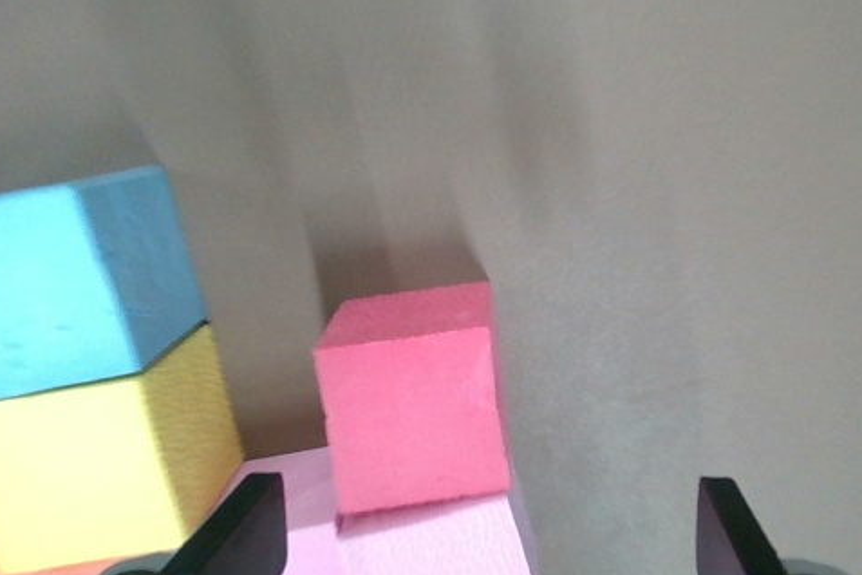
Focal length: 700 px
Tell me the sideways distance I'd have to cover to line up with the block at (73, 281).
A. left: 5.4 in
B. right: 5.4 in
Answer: A. left: 5.4 in
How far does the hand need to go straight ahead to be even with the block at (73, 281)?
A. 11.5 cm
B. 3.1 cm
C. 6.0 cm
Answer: C. 6.0 cm
